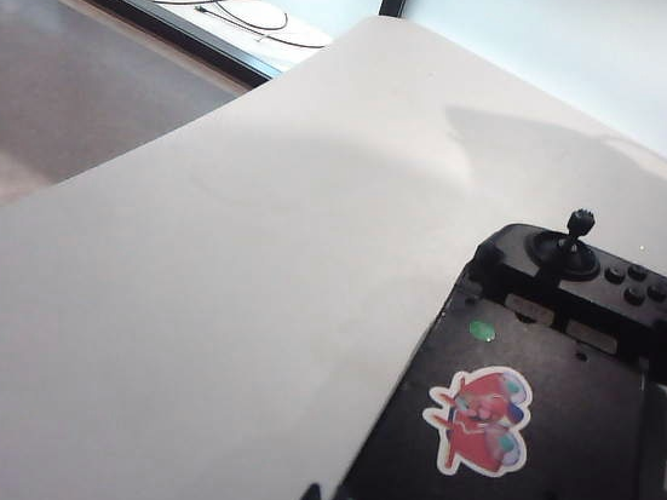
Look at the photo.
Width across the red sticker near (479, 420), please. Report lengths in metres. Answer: It's about 0.036 metres across.
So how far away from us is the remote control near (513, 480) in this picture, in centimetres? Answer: The camera is 16.5 centimetres from the remote control near (513, 480).
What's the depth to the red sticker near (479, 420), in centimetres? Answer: About 17.8 centimetres.
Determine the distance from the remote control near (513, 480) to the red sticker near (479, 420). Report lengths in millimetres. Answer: Best guess: 21 millimetres.
